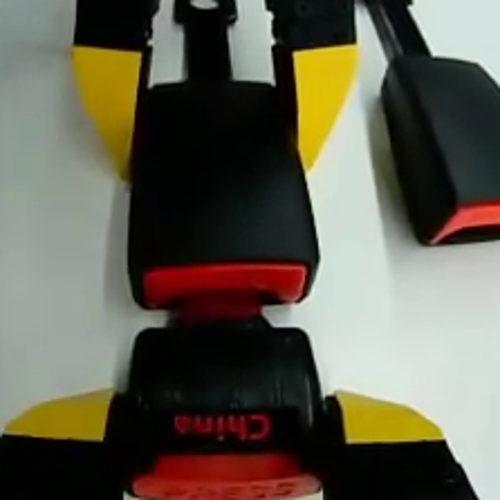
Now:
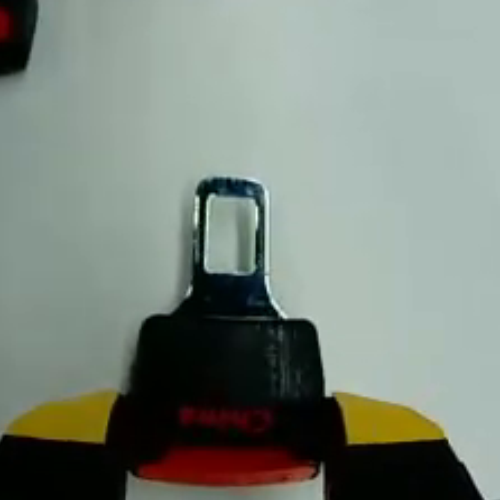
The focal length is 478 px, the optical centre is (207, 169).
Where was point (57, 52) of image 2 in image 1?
hidden
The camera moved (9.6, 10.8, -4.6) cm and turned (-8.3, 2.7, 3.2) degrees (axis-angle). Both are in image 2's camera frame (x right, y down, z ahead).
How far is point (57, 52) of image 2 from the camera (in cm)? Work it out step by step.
Match in image 1: hidden, so can't triangulate
Depth ≈ 18.1 cm
